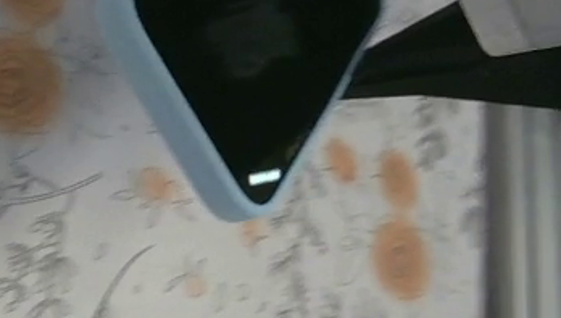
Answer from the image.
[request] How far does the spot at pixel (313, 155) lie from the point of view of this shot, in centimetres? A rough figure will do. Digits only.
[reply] 33
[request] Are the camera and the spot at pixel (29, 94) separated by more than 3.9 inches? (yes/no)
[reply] Yes.
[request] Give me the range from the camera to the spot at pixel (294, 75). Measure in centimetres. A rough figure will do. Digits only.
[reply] 21
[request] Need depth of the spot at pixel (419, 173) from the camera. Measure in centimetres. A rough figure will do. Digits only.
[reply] 38
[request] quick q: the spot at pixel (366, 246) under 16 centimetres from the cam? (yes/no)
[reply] No.
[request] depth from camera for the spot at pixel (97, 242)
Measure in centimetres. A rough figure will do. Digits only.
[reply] 25
